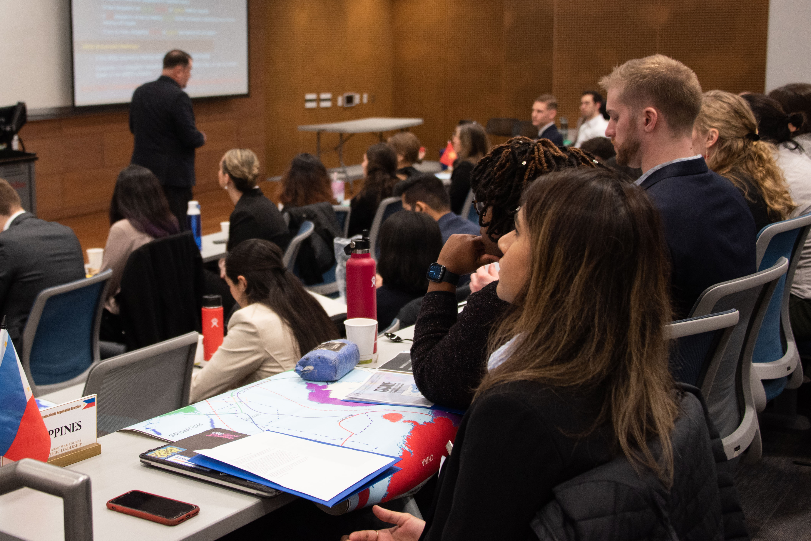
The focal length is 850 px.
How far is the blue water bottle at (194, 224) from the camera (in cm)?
446.9
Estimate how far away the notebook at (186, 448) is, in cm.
157.2
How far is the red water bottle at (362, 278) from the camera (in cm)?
227.0
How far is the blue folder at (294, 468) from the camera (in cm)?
148.3
